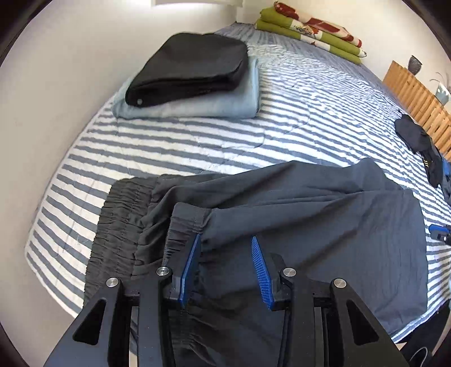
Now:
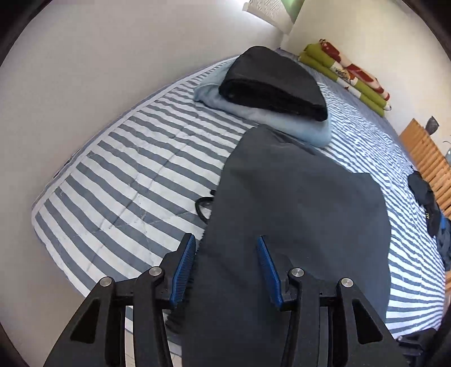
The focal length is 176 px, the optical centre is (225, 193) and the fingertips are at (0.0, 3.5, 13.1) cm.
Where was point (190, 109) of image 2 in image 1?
[112, 129]
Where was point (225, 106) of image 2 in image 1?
[138, 113]
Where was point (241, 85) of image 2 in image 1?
[141, 90]
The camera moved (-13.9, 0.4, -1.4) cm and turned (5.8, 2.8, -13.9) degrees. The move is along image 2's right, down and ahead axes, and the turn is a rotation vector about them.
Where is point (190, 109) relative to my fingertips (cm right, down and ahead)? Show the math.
Match in image 1: (112, 129)
Lens distortion: too large to triangulate
Estimated depth ≈ 29.1 cm
Right of the camera ≈ -6.5 cm
Down from the camera ≈ -15.3 cm
From the fingertips = (right, down, depth) - fingertips = (-6.5, -15.3, 29.1) - (0.0, 3.5, 13.1) = (-6.5, -18.8, 16.0) cm
Between the fingers? no
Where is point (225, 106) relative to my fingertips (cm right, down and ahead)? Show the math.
Match in image 1: (138, 113)
Lens distortion: too large to triangulate
Estimated depth ≈ 29.4 cm
Right of the camera ≈ -0.2 cm
Down from the camera ≈ -16.1 cm
From the fingertips = (right, down, depth) - fingertips = (-0.2, -16.1, 29.4) - (0.0, 3.5, 13.1) = (-0.2, -19.6, 16.3) cm
Between the fingers? no
